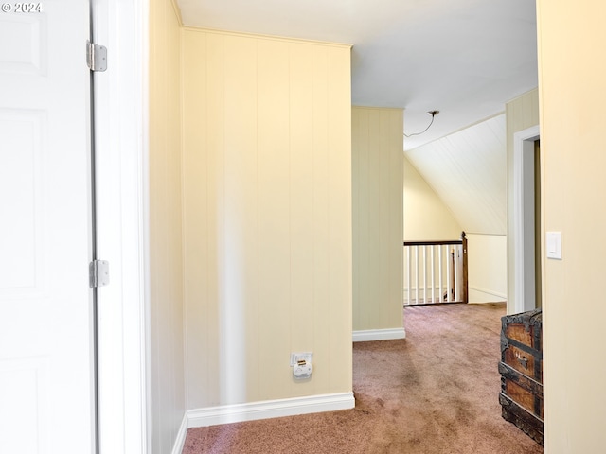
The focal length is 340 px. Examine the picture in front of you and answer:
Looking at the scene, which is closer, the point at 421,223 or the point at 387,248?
the point at 387,248

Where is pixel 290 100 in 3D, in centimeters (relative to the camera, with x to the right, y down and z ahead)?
(-8, -82, 219)

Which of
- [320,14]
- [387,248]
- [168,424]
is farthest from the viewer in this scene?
[387,248]

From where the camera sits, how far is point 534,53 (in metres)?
2.47

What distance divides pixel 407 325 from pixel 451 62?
2.85 metres

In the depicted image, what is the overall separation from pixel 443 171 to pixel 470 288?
2190 millimetres

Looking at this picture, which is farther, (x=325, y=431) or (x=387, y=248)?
(x=387, y=248)

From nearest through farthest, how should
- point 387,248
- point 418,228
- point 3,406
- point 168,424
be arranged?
point 3,406 < point 168,424 < point 387,248 < point 418,228

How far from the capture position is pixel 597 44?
1.25 metres

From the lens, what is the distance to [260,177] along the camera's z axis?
7.11ft

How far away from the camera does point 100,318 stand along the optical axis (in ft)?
4.03

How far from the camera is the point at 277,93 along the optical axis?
2.18 m

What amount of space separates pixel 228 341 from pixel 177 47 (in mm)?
1791

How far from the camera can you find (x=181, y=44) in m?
2.05

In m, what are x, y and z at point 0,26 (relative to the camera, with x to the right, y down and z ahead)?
(-0.99, -0.66, 1.12)

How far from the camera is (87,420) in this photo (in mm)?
1181

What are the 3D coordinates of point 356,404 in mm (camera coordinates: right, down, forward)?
(361, 1198, 2293)

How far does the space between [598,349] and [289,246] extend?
1.55m

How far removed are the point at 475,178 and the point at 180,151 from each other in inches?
175

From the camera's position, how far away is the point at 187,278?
6.82 feet

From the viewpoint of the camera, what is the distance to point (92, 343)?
119cm

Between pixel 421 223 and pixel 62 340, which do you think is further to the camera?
pixel 421 223

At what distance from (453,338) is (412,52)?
9.23 feet
